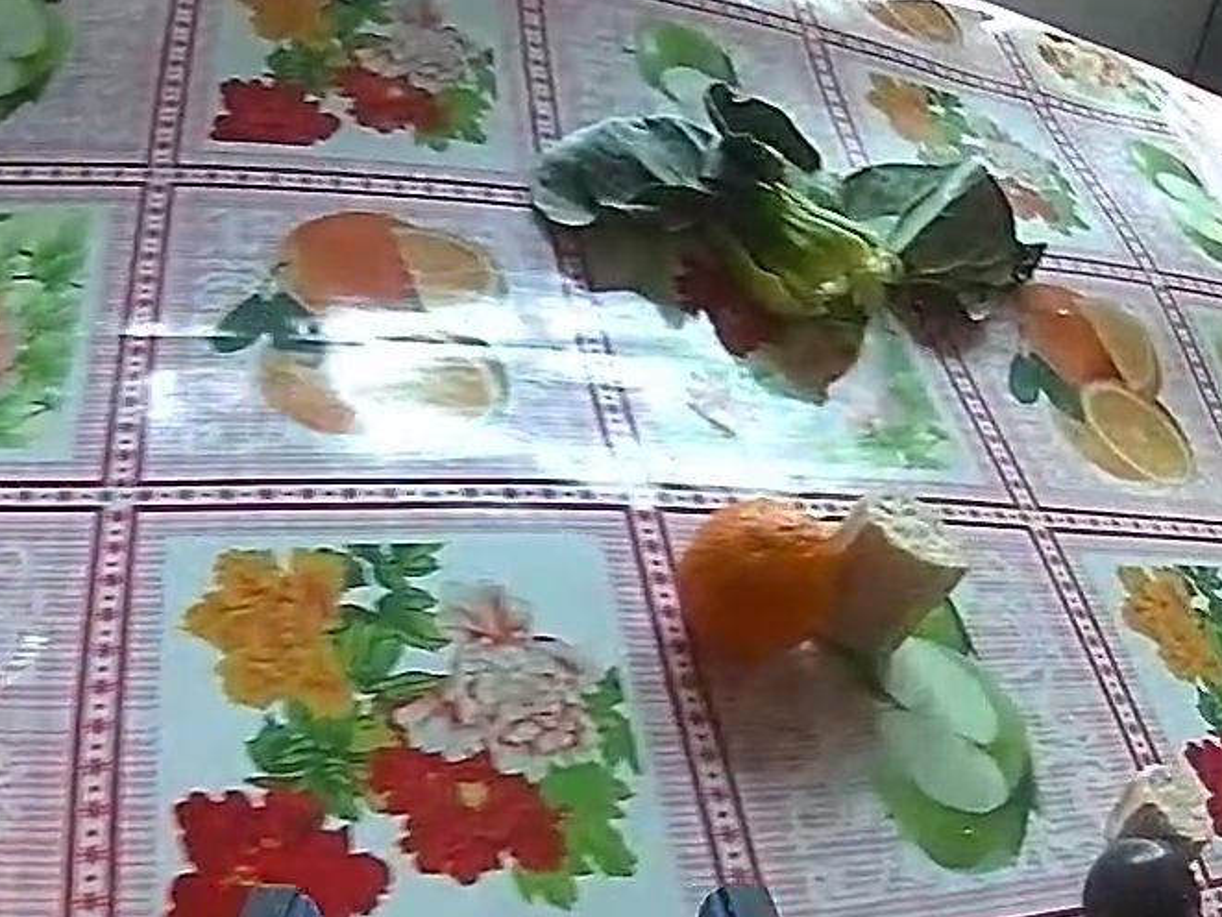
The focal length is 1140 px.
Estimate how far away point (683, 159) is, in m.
0.361
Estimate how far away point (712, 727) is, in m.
0.243
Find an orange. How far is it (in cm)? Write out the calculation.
Pixel: (762, 564)
Edges: (677, 579), (836, 579)
Apparent span = 836 - 677 = 159 px
Physical span ≈ 3.5 cm
Distance = focal length · physical span / apparent span = 1140 · 3.5 / 159 = 25.1 cm
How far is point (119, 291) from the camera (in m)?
0.293
